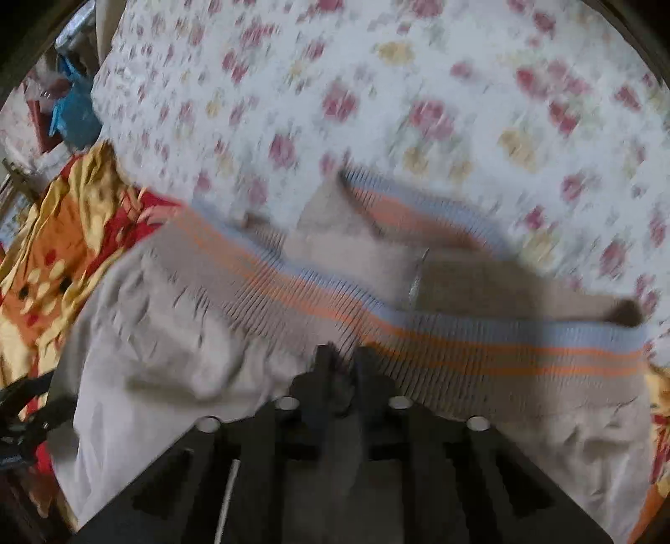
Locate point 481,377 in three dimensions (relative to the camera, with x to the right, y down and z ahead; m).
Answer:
(0.065, 0.042, 0.100)

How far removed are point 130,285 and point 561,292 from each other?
27.6cm

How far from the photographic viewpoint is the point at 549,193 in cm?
10.9

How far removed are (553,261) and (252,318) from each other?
186 millimetres

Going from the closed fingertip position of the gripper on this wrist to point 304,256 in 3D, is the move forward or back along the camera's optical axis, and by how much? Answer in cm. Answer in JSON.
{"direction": "forward", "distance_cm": 2.5}

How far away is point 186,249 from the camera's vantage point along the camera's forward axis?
0.148m

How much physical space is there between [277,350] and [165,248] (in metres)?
0.111

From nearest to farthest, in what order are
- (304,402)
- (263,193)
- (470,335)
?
1. (304,402)
2. (470,335)
3. (263,193)

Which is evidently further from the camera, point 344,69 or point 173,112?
point 173,112

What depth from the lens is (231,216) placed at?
23.5cm

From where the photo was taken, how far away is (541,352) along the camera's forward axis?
3.73 inches

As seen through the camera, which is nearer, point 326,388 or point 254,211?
point 326,388

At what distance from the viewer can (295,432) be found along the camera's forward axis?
0.070 m

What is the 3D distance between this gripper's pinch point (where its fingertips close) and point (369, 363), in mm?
26

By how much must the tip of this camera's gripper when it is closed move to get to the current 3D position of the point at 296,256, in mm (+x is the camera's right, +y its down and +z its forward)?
(-27, -54, 26)

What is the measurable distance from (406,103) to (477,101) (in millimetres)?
45

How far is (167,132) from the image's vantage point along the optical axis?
221 mm

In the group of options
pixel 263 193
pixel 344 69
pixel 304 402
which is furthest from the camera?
pixel 263 193

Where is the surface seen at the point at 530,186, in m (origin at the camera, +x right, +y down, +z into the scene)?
(0.112, -0.059, 0.113)

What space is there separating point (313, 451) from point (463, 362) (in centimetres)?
7.8

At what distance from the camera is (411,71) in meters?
0.118

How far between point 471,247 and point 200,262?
16.3 cm

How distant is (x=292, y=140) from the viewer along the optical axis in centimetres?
16.7

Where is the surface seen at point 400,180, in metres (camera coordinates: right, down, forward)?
(0.038, -0.065, 0.147)

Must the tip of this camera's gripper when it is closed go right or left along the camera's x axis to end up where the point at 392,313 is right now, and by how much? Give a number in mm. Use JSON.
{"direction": "right", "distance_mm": 25}

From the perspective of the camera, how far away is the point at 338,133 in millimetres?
152

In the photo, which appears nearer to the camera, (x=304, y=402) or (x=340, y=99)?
(x=304, y=402)
